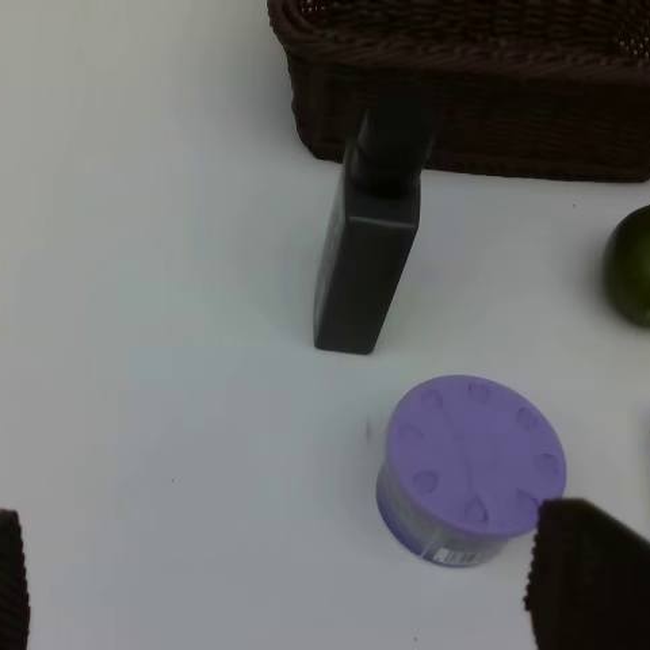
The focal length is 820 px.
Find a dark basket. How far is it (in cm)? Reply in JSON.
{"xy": [492, 95], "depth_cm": 46.2}
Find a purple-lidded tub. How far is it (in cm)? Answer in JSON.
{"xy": [471, 467], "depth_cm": 34.7}
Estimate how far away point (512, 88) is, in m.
0.456
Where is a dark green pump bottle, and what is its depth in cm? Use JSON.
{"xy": [369, 259], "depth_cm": 37.4}
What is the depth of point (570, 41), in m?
0.615
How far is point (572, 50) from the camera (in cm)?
61.9
